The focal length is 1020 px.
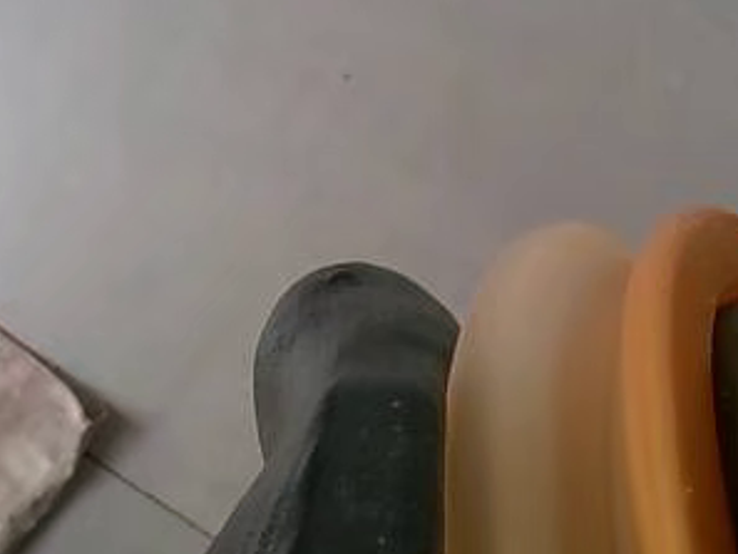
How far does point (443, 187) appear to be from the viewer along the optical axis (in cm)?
63.6

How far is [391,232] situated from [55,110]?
21.3 cm

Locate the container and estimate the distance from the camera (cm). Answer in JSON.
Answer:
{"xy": [575, 517], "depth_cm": 7.4}

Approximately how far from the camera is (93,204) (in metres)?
0.639

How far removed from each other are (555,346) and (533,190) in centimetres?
55.9

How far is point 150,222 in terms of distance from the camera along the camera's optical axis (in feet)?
2.096

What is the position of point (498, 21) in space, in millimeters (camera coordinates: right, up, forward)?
(81, 160, 627)

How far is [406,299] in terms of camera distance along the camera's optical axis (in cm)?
11.0

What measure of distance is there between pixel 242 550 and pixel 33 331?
610mm

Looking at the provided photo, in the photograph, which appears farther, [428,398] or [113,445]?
[113,445]

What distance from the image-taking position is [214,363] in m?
0.644

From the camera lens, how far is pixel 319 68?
631mm

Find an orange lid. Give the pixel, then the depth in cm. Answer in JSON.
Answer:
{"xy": [697, 517], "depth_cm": 6.6}

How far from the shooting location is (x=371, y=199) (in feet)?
2.090

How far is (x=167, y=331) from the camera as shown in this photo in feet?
2.109

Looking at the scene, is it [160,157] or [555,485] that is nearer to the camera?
[555,485]

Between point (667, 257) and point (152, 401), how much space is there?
0.585 m

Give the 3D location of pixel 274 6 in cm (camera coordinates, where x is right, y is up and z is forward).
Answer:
(-5.6, 16.5, 62.9)
